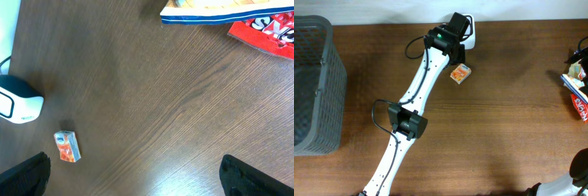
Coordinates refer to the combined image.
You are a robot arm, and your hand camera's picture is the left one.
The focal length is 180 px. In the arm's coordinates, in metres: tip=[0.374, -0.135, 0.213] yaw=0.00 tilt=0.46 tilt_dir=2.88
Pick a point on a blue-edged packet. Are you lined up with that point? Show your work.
Blue-edged packet: at (223, 11)
Spot straight below the gripper: (194, 81)
Gap right in the picture ≈ 0.030 m
Gap up in the picture ≈ 0.094 m
Picture right, in the arm's axes = (cos(yaw), sin(yaw)) = (cos(0.00), sin(0.00)) = (1.000, 0.000)
Picture up, in the arm's axes = (-sin(yaw), cos(yaw)) = (0.000, 1.000)
Move = gap right * picture right + gap up * picture up = 0.030 * (1.000, 0.000) + 0.094 * (0.000, 1.000) = (0.030, 0.094) m
Target = tip + move = (0.374, -0.135) + (0.030, 0.094) = (0.404, -0.041) m
Length of the move = sqrt(0.030^2 + 0.094^2) = 0.099 m
Lined up (within 0.02 m)? 0.099 >= 0.02, so no
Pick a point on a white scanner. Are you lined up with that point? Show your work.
White scanner: at (11, 100)
Spot straight below the gripper: (194, 81)
Gap right in the picture ≈ -0.389 m
Gap up in the picture ≈ -0.069 m
Picture right, in the arm's axes = (cos(yaw), sin(yaw)) = (cos(0.00), sin(0.00)) = (1.000, 0.000)
Picture up, in the arm's axes = (-sin(yaw), cos(yaw)) = (0.000, 1.000)
Move = gap right * picture right + gap up * picture up = -0.389 * (1.000, 0.000) + (-0.069) * (0.000, 1.000) = (-0.389, -0.069) m
Target = tip + move = (0.374, -0.135) + (-0.389, -0.069) = (-0.015, -0.204) m
Length of the move = sqrt((-0.389)^2 + (-0.069)^2) = 0.395 m
Lined up (within 0.02 m)? 0.395 >= 0.02, so no
